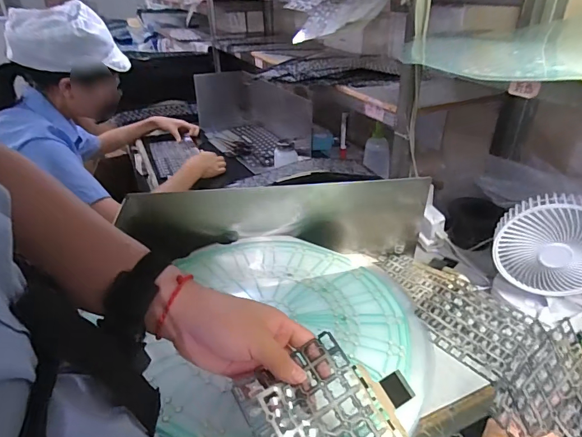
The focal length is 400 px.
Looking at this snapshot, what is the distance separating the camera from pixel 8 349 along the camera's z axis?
0.189 metres

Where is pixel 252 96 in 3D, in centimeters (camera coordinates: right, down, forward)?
(-12.9, -40.2, 134.4)

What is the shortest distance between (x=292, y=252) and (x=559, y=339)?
0.352 meters

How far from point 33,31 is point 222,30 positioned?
127.5 centimetres

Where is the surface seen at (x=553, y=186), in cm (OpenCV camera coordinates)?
(40.9, -4.9, 62.8)

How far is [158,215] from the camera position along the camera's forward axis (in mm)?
618

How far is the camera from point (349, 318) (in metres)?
0.493

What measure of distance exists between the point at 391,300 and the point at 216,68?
1.302 metres

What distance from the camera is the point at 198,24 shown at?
2.246m

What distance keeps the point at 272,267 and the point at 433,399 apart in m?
0.273

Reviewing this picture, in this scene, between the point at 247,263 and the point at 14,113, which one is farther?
the point at 14,113

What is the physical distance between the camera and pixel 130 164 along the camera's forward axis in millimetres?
1696

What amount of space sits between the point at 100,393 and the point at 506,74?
424 mm

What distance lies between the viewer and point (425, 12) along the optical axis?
0.592 metres

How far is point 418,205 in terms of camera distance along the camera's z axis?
2.128ft

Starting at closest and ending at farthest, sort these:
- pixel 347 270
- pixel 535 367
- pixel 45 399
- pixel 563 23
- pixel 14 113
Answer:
1. pixel 45 399
2. pixel 535 367
3. pixel 347 270
4. pixel 563 23
5. pixel 14 113

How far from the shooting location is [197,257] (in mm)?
602

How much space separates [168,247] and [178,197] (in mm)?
81

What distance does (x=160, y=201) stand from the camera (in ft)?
2.021

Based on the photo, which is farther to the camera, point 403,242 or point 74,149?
point 74,149

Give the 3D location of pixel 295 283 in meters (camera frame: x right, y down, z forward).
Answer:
(0.007, 0.090, 0.552)

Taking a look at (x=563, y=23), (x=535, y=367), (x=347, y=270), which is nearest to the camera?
(x=535, y=367)

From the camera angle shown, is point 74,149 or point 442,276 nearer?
point 442,276
